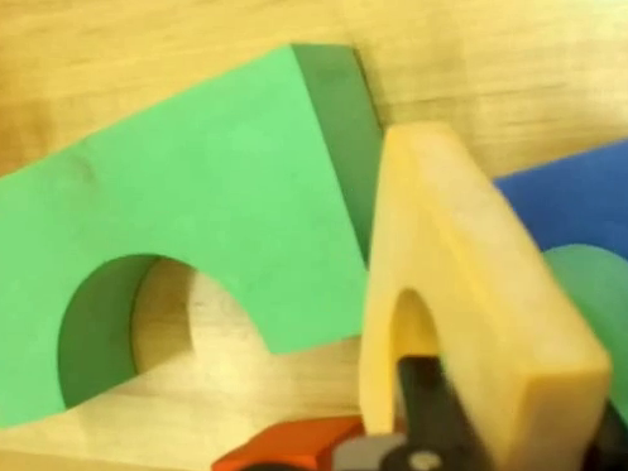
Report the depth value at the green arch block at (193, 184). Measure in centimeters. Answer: Approx. 25.2 centimeters.
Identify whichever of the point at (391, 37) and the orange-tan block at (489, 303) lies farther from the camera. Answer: The point at (391, 37).
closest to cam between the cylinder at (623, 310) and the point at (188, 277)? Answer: The cylinder at (623, 310).
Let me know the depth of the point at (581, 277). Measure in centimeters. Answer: Approx. 19.8 centimeters.
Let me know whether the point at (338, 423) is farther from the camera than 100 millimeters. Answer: Yes.
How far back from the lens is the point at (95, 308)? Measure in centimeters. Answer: Approx. 29.5 centimeters.
